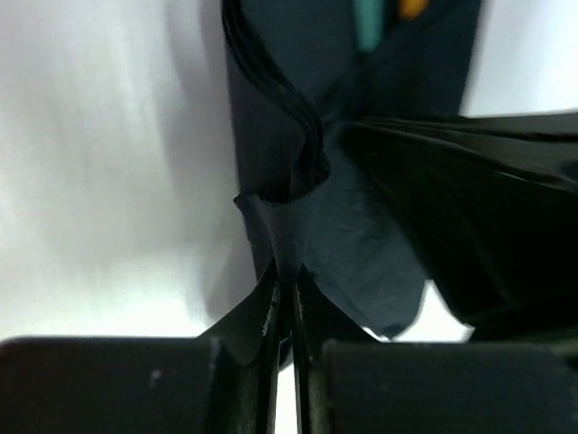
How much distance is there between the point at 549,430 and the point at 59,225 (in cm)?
14.0

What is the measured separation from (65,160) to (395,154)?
105mm

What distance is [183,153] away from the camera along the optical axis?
0.138 metres

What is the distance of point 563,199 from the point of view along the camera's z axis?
0.313ft

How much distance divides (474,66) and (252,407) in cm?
16.5

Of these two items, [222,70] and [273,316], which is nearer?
[273,316]

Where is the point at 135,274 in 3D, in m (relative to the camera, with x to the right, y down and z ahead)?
(-0.057, 0.021, 0.151)

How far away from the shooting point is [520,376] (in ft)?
0.106

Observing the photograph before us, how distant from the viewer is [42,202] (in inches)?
5.03

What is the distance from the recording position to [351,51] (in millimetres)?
145

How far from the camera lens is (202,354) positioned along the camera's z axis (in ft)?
0.117

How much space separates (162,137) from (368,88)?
0.249ft

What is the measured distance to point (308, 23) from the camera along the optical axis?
13.6 centimetres

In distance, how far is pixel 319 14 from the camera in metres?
0.136

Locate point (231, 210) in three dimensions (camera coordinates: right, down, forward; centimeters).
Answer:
(-2.2, -0.3, 15.5)

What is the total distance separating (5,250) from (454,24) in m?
0.175

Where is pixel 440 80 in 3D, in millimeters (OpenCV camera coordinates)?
(59, -53, 158)

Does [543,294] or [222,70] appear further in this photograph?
[222,70]

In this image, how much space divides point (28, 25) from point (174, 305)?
0.344ft

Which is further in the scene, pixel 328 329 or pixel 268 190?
pixel 268 190

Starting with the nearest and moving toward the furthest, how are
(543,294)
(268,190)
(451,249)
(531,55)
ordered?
1. (543,294)
2. (451,249)
3. (268,190)
4. (531,55)

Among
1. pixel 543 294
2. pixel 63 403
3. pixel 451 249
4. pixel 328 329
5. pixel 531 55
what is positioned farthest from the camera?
pixel 531 55

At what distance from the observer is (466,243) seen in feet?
0.411
